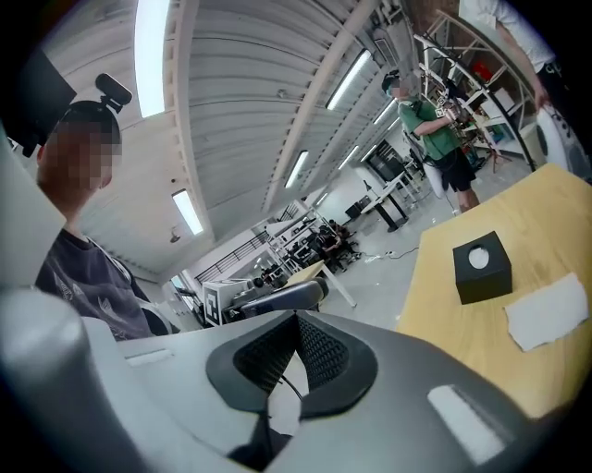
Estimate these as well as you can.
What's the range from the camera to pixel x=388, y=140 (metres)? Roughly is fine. 3.87
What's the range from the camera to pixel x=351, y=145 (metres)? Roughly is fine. 4.10
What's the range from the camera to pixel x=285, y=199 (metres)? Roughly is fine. 4.08
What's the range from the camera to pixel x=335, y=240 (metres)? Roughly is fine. 3.16
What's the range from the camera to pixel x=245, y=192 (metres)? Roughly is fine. 3.03
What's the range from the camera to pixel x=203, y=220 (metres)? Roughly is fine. 2.37
